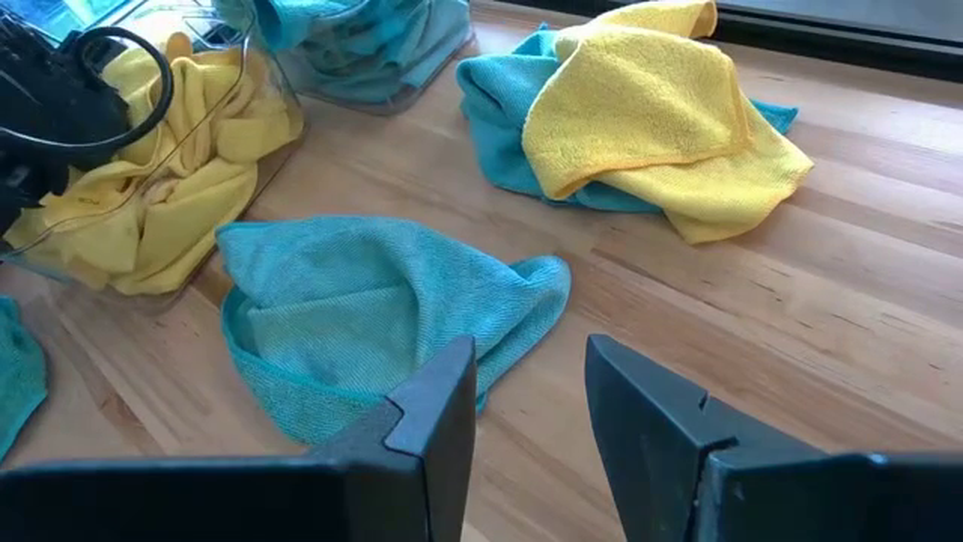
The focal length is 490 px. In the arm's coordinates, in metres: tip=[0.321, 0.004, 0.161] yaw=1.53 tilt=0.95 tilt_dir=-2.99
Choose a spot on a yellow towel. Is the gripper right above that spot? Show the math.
Yellow towel: pixel (643, 122)
Spot straight below the gripper: (600, 482)
Gap right in the picture ≈ 0.055 m
Gap up in the picture ≈ 0.204 m
Picture right, in the arm's axes = (cos(yaw), sin(yaw)) = (cos(1.53), sin(1.53)) = (0.041, 0.999)
Picture up, in the arm's axes = (-sin(yaw), cos(yaw)) = (-0.999, 0.041)
Move = gap right * picture right + gap up * picture up = 0.055 * (0.041, 0.999) + 0.204 * (-0.999, 0.041) = (-0.202, 0.063) m
Target = tip + move = (0.321, 0.004) + (-0.202, 0.063) = (0.119, 0.067) m
Distance to move = sqrt((-0.202)^2 + 0.063^2) = 0.212 m
Lined up (within 0.02 m)? 0.212 >= 0.02, so no
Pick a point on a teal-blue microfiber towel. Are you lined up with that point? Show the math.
Teal-blue microfiber towel: pixel (358, 291)
Spot straight below the gripper: (600, 482)
Gap right in the picture ≈ -0.143 m
Gap up in the picture ≈ 0.120 m
Picture right, in the arm's axes = (cos(yaw), sin(yaw)) = (cos(1.53), sin(1.53)) = (0.041, 0.999)
Picture up, in the arm's axes = (-sin(yaw), cos(yaw)) = (-0.999, 0.041)
Move = gap right * picture right + gap up * picture up = -0.143 * (0.041, 0.999) + 0.120 * (-0.999, 0.041) = (-0.126, -0.138) m
Target = tip + move = (0.321, 0.004) + (-0.126, -0.138) = (0.195, -0.134) m
Distance to move = sqrt((-0.126)^2 + (-0.138)^2) = 0.187 m
Lined up (within 0.02 m)? 0.187 >= 0.02, so no
